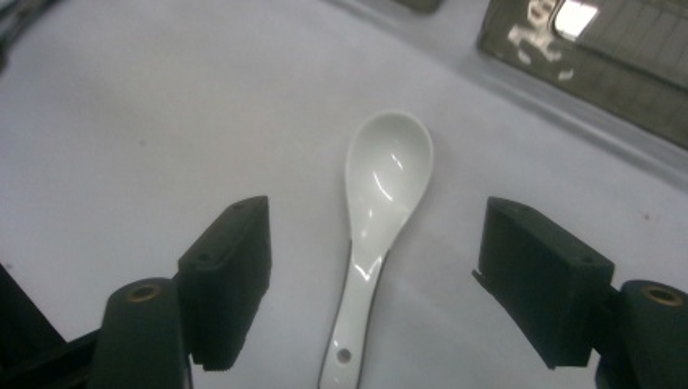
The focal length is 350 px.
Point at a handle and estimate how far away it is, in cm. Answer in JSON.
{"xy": [339, 373], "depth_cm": 15.7}
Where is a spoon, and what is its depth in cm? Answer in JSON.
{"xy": [390, 149], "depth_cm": 18.4}
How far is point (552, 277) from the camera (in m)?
0.071
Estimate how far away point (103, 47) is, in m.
0.236
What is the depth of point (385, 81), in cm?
21.1
